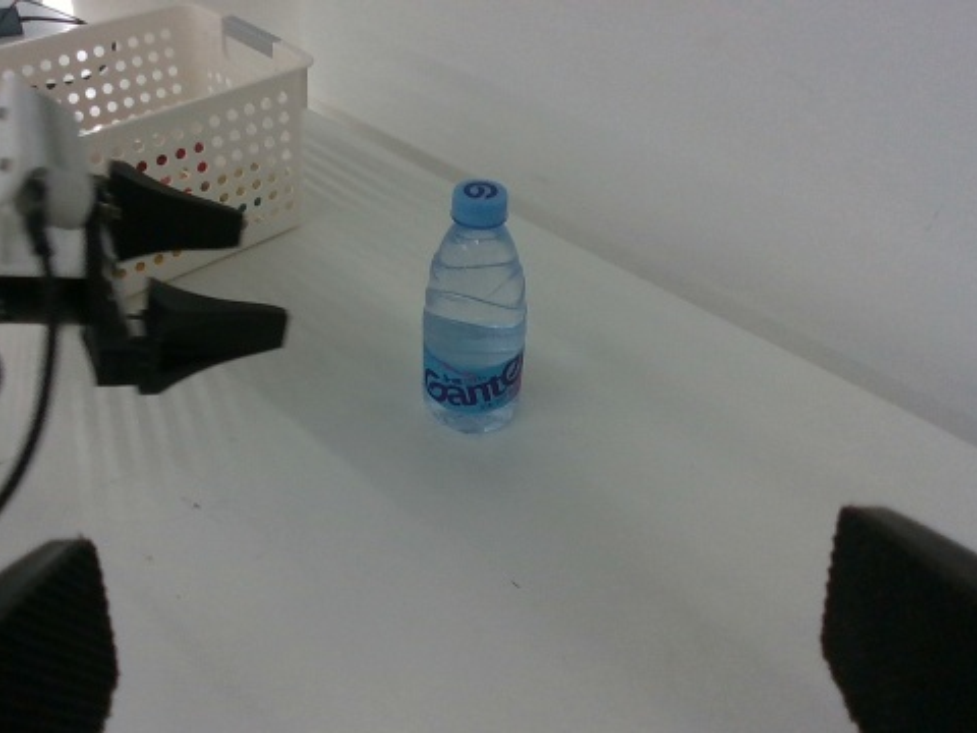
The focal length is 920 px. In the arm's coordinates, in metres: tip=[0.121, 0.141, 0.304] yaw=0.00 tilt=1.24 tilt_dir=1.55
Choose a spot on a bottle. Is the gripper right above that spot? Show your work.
Bottle: pixel (477, 314)
Going straight down, the gripper lands: below the image
Error right in the image ≈ 0.028 m
Error up in the image ≈ 0.367 m
Image right, in the arm's axes = (cos(yaw), sin(yaw)) = (cos(0.00), sin(0.00)) = (1.000, 0.000)
Image up, in the arm's axes = (-sin(yaw), cos(yaw)) = (0.000, 1.000)
Move = error right * image right + error up * image up = 0.028 * (1.000, 0.000) + 0.367 * (0.000, 1.000) = (0.028, 0.367) m
New position = tip + move = (0.121, 0.141) + (0.028, 0.367) = (0.149, 0.508) m
Length of the move = sqrt(0.028^2 + 0.367^2) = 0.368 m
Lined up (within 0.02 m)? 0.368 >= 0.02, so no
